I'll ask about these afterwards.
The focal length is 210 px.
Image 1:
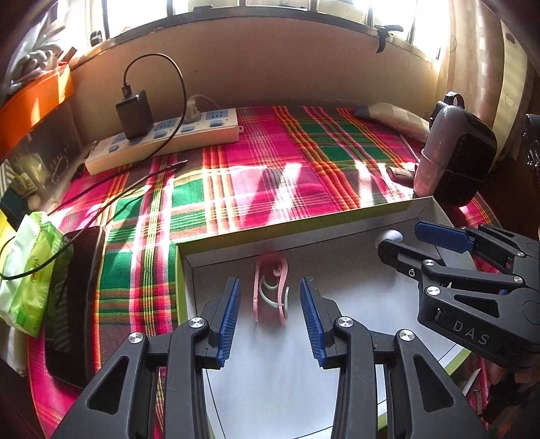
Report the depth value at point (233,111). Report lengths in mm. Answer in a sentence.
I'd say 283 mm.
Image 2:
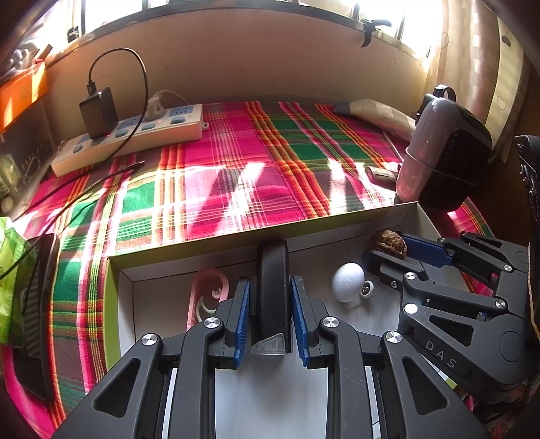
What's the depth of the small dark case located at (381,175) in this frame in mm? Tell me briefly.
Estimated at 221 mm.
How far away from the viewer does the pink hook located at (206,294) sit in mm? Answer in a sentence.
It's about 120 mm away.
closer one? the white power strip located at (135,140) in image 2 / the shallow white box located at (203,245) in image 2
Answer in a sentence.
Pretty sure it's the shallow white box.
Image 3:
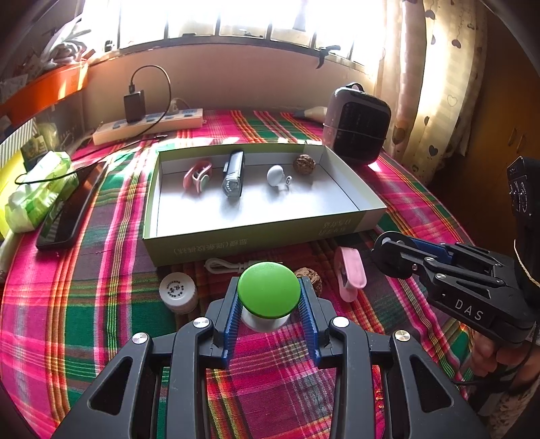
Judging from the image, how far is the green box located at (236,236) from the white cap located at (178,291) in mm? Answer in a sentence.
The distance is about 61 mm.
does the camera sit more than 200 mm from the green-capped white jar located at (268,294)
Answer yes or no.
no
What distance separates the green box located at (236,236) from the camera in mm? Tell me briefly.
161 mm.
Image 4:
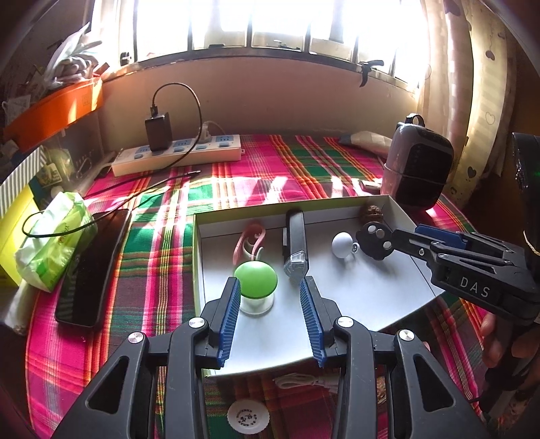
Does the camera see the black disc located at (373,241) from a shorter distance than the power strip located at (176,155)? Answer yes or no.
yes
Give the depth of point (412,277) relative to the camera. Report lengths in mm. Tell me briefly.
194 mm.
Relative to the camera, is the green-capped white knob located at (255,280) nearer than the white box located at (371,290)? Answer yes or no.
yes
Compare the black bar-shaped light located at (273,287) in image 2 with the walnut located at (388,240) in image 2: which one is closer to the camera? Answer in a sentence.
That's the black bar-shaped light.
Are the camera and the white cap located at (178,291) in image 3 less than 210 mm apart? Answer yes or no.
yes
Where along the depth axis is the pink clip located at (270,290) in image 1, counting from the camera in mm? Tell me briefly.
Roughly 135 mm.
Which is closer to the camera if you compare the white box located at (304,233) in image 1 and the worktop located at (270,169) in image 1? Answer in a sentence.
Pretty sure it's the white box.
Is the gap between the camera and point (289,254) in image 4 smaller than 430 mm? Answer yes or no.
yes
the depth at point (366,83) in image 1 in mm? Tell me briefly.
368 mm or so.
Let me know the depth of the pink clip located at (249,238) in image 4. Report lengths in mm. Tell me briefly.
Close to 201 mm.
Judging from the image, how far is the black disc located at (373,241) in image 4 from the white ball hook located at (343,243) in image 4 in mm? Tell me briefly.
Somewhere around 43 mm.
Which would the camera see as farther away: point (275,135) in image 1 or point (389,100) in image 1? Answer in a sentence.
Point (389,100) in image 1 is deeper.
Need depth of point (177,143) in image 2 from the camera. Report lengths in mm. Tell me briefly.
Roughly 229 mm from the viewpoint.
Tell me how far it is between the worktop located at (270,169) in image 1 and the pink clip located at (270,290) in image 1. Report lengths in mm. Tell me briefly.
Close to 147 mm.
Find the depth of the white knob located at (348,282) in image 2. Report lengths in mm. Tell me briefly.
Maybe 122 mm.
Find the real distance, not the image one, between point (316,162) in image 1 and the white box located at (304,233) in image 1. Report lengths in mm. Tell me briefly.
Around 130 mm, point to point.
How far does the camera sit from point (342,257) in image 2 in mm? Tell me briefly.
153 mm or so.
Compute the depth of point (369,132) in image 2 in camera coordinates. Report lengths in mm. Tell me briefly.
Estimated at 318 mm.
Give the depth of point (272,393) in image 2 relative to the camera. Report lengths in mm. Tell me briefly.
Depth: 94 mm.
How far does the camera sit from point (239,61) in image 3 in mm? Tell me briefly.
Somewhere near 424 mm.
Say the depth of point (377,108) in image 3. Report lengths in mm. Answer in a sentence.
It's about 269 mm away.
